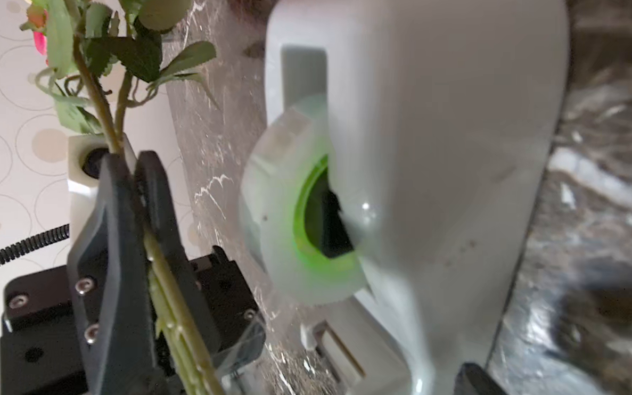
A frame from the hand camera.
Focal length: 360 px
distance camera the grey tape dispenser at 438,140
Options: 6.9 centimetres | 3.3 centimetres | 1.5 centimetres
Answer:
6.9 centimetres
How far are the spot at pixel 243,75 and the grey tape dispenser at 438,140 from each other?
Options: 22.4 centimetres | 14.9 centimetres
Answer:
22.4 centimetres
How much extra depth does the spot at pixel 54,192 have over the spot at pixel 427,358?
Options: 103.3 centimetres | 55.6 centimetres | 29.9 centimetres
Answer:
55.6 centimetres
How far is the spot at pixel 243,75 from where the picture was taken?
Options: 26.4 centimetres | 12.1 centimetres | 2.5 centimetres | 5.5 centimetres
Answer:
26.4 centimetres
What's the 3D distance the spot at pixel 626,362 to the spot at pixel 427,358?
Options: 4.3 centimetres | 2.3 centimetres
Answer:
4.3 centimetres
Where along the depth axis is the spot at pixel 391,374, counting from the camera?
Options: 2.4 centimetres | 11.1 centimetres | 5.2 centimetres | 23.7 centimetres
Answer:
11.1 centimetres
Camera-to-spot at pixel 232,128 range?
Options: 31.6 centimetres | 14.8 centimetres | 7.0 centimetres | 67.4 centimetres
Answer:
31.6 centimetres
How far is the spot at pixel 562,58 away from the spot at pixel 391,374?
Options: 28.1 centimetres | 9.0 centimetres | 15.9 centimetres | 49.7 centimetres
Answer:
9.0 centimetres
